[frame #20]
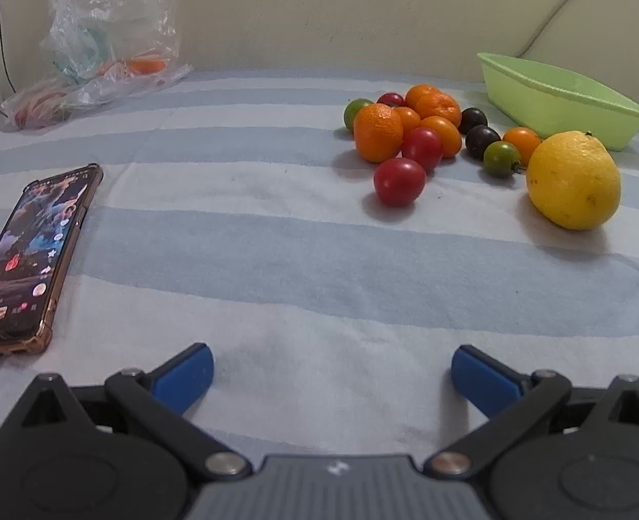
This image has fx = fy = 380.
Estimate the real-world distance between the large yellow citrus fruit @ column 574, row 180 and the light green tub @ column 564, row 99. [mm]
Measured in 3D, the distance from the large yellow citrus fruit @ column 574, row 180 to the light green tub @ column 564, row 99 is 143 mm.
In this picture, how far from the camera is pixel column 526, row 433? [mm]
The distance from the camera to pixel column 526, row 433 is 65 mm.
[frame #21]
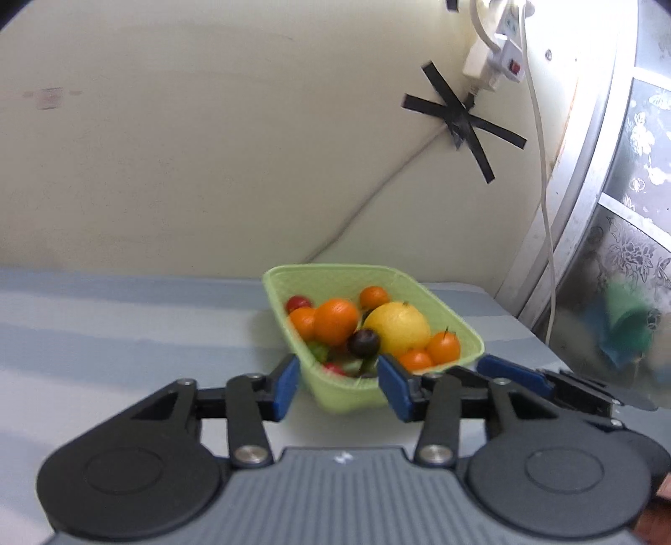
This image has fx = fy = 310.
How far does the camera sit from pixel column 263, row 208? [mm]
The scene depth at pixel column 263, row 208 is 335 mm.
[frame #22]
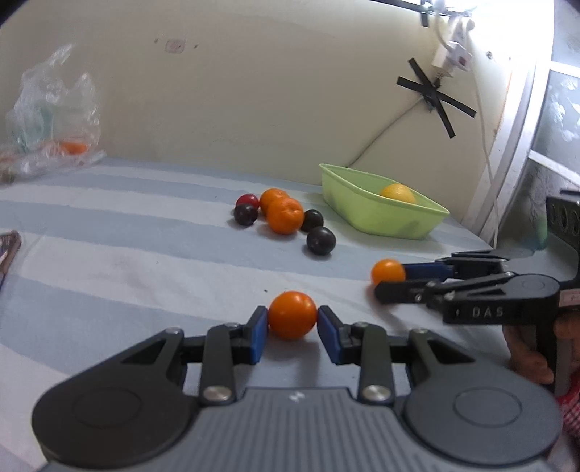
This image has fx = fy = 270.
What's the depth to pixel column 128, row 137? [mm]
In this image, the depth of pixel column 128, row 137 is roughly 388 mm.
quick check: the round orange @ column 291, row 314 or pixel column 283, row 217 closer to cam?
Between the round orange @ column 291, row 314 and pixel column 283, row 217, the lens is nearest to the round orange @ column 291, row 314.
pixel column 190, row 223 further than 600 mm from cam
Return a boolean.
false
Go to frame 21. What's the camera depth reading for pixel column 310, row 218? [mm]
The depth of pixel column 310, row 218 is 362 mm.
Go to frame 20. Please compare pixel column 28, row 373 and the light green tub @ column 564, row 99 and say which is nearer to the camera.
Between pixel column 28, row 373 and the light green tub @ column 564, row 99, the one that comes first in depth is pixel column 28, row 373.
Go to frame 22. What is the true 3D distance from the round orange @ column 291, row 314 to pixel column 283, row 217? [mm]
Measured point to point, the round orange @ column 291, row 314 and pixel column 283, row 217 are 135 mm apart.
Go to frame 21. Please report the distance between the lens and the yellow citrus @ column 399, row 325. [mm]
The estimated depth of the yellow citrus @ column 399, row 325 from the camera is 259 mm.
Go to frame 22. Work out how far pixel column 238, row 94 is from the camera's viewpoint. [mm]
Pixel column 238, row 94 appears at a camera distance of 398 mm.
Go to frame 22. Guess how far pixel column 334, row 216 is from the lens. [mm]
Pixel column 334, row 216 has a depth from the camera of 363 mm.
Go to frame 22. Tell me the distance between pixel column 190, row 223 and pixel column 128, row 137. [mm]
Taking depth into account, pixel column 190, row 223 and pixel column 128, row 137 are 298 mm apart.
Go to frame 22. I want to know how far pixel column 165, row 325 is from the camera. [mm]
The distance from the camera to pixel column 165, row 325 is 147 mm.
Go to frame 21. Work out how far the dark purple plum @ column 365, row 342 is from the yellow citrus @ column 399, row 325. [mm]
The real-world distance between the dark purple plum @ column 365, row 342 and the yellow citrus @ column 399, row 325 is approximately 35 mm.
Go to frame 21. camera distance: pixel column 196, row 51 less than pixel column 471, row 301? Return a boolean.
true
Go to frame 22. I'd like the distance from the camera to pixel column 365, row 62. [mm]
From where the picture was taken, pixel column 365, row 62 is about 396 mm away.
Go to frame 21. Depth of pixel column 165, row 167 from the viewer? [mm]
The distance between the lens and pixel column 165, row 167 is 269 mm.
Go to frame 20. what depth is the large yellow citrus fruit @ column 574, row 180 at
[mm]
Looking through the camera, the large yellow citrus fruit @ column 574, row 180 is about 176 mm away.
